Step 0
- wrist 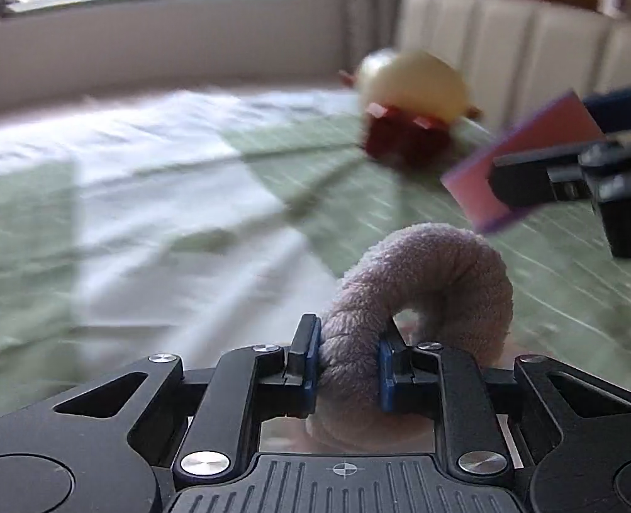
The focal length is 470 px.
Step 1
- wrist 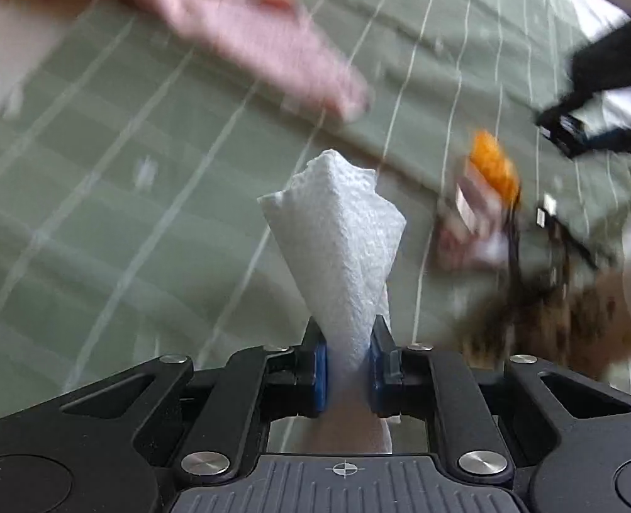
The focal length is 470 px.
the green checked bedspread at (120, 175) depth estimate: 9 inches
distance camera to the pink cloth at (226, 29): 12 inches
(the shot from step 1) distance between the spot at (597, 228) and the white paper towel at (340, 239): 14 inches
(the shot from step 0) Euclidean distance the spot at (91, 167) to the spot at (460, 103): 27 inches
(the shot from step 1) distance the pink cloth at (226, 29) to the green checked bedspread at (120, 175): 6 inches
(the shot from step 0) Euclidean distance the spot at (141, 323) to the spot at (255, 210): 10 inches
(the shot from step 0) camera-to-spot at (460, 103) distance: 32 inches
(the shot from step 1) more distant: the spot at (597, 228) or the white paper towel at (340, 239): the spot at (597, 228)
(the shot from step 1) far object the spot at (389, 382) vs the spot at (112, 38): the spot at (112, 38)
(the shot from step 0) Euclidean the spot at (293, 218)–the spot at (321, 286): 6 inches
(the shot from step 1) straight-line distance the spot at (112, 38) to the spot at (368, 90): 8 inches
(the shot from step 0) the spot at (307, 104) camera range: 45 inches
